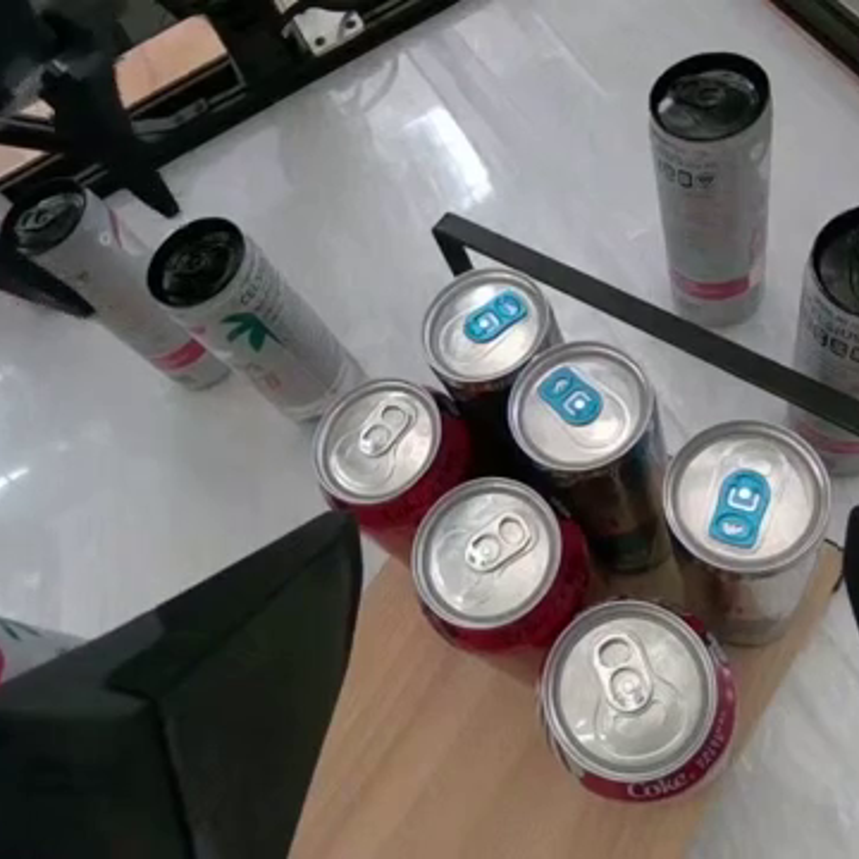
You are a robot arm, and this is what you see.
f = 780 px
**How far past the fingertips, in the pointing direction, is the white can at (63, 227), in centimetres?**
34.2cm in the pointing direction.

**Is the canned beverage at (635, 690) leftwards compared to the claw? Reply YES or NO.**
NO.

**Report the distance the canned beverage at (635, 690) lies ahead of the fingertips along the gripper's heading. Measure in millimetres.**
Roughly 101mm.

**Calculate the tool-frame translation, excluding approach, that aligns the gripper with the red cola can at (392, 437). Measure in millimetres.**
You'd move 64mm to the left and 53mm down.

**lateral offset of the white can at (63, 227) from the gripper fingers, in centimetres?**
Probably 27.0cm to the left.

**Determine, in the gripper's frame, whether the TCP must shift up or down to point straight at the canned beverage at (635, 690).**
The gripper should go down.

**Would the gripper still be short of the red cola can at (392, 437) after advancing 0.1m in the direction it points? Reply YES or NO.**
YES.

